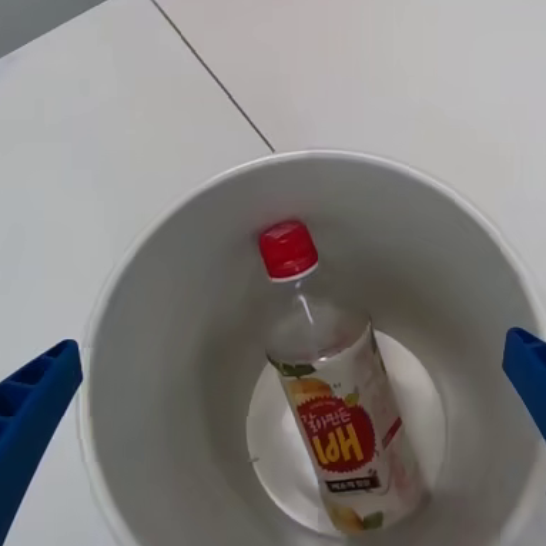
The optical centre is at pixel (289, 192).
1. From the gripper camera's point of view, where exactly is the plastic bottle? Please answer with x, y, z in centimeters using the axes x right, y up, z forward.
(2.3, -9.9, 31.2)
